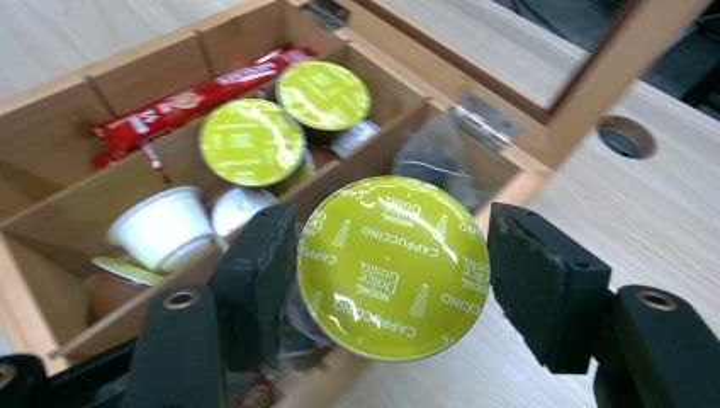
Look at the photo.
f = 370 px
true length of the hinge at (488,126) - 4 cm
